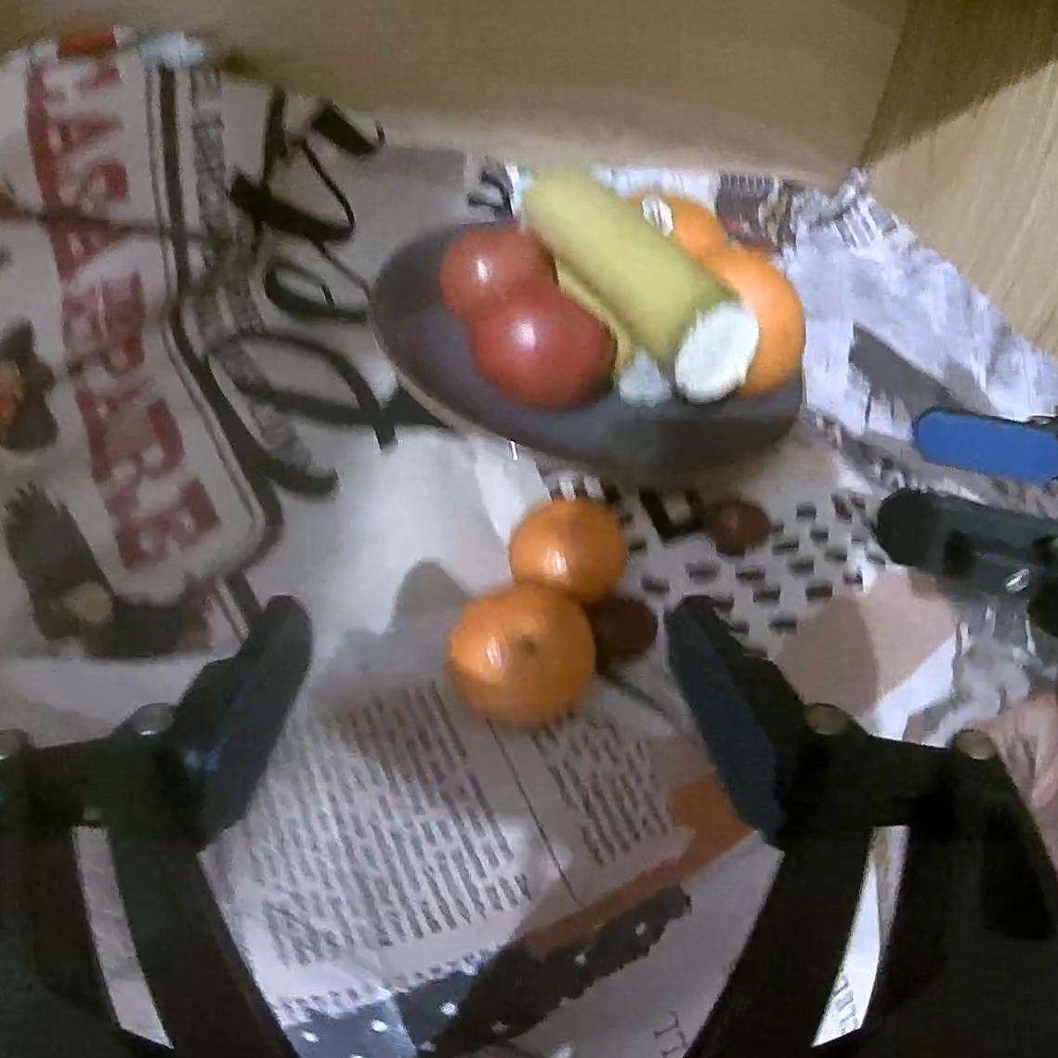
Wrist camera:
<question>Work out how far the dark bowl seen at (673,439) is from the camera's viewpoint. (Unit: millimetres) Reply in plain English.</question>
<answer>The dark bowl seen at (673,439) has a depth from the camera of 202 mm.</answer>
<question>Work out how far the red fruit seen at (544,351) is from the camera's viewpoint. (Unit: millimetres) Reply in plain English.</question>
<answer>The red fruit seen at (544,351) has a depth from the camera of 181 mm.</answer>
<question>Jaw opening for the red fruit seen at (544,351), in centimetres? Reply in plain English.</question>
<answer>The physical width of the red fruit seen at (544,351) comes out to 4.5 cm.</answer>
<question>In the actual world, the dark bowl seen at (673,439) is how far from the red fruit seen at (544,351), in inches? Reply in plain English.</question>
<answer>The dark bowl seen at (673,439) and the red fruit seen at (544,351) are 2.4 in apart.</answer>
